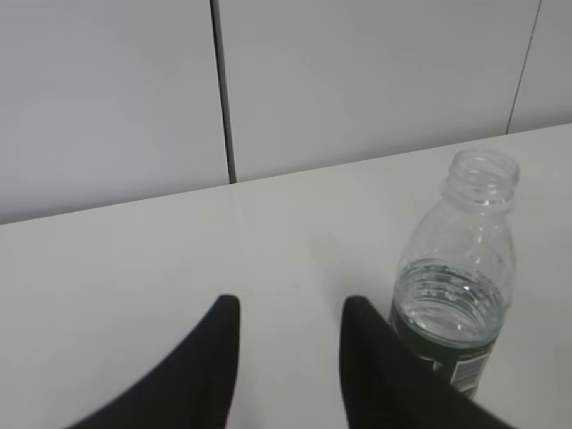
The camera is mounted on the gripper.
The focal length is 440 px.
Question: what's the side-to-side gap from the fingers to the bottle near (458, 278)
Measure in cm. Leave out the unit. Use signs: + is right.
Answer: 8.4

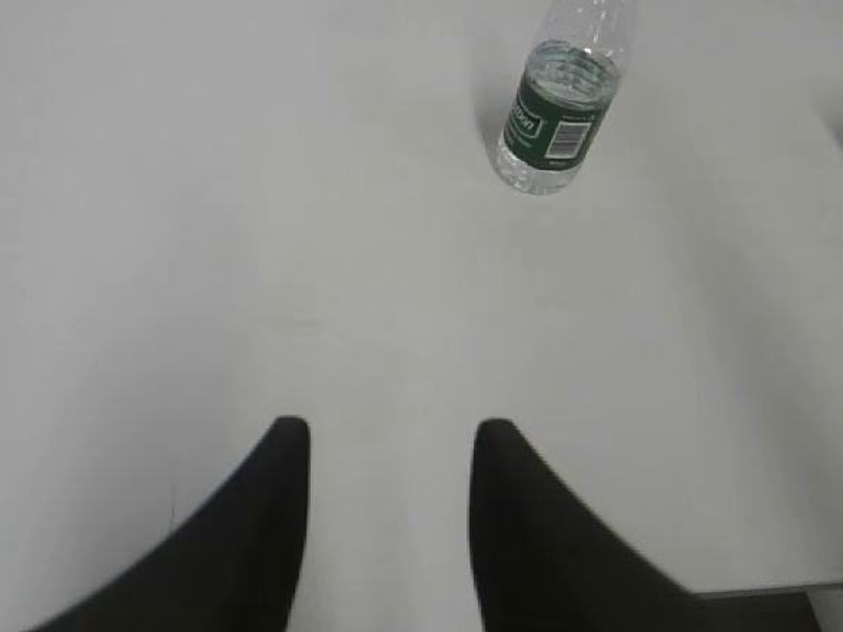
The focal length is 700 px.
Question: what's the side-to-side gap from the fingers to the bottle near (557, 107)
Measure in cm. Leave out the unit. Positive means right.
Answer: 9.9

